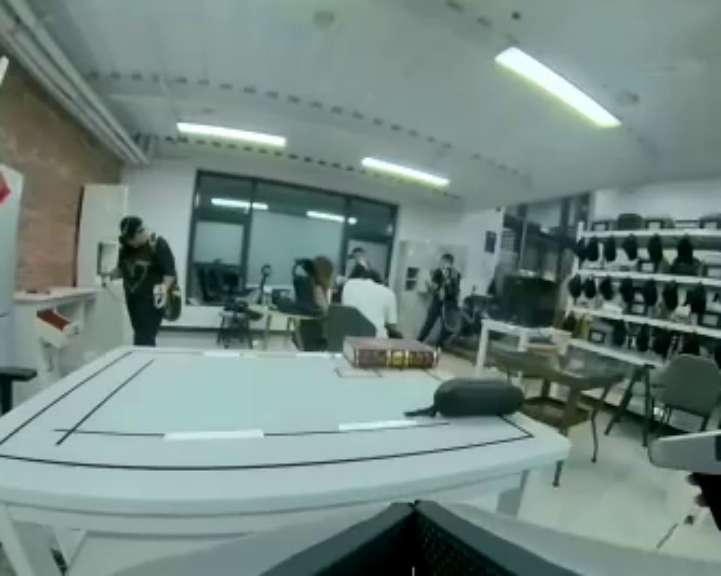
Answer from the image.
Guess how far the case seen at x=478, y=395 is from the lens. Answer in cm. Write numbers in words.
Forty-seven centimetres.
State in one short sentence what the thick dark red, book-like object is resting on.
The thick dark red, book-like object is resting on the white table with black lines.
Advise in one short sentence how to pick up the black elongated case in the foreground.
Grip the black case gently across its narrow middle and lift it straight up without squeezing hard.
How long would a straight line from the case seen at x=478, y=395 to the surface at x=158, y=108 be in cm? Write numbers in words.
Four hundred eighty centimetres.
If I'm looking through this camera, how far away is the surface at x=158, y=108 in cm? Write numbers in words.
Three hundred sixty-four centimetres.
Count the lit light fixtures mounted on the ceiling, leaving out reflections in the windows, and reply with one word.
Three
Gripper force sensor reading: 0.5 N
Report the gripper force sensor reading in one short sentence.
The gripper force sensor reads 0.5 N.
